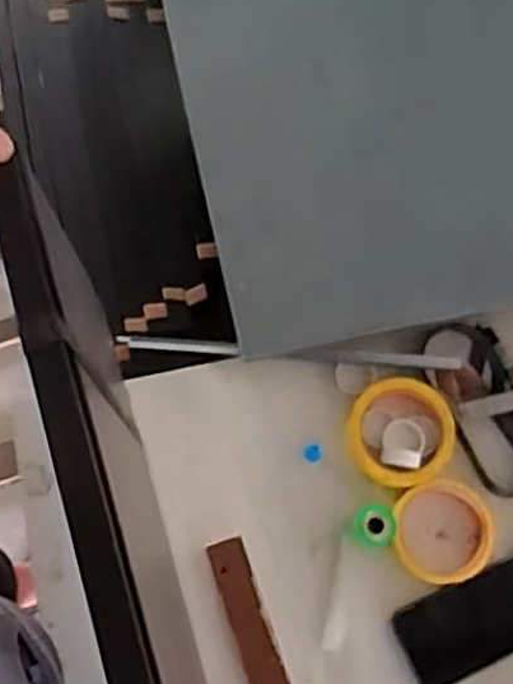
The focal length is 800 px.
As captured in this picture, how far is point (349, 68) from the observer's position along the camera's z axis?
86.0cm

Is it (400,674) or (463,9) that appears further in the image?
(463,9)

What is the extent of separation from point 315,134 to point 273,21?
0.127 meters

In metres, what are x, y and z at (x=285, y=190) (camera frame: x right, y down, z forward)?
(0.032, -0.162, 0.861)

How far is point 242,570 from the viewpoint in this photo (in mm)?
712

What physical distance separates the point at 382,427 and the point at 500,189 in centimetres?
28.5

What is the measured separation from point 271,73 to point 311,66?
0.043 m

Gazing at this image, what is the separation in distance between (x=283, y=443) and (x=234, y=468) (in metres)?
0.051

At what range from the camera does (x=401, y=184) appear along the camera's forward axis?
0.847 meters

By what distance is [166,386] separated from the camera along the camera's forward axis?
0.778 meters

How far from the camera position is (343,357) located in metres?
0.771

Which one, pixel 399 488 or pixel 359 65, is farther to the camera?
pixel 359 65

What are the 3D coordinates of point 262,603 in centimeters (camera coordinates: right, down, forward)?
(0.6, 23.5, 71.3)

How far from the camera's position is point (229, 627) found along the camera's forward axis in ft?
2.342

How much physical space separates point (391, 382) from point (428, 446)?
68 mm

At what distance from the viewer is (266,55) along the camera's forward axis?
2.843ft

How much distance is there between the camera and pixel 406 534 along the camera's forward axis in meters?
0.723

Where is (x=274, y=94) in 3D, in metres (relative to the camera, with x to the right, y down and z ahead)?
(0.020, -0.268, 0.874)

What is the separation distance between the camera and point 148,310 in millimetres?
811

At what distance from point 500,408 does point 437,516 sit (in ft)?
0.393
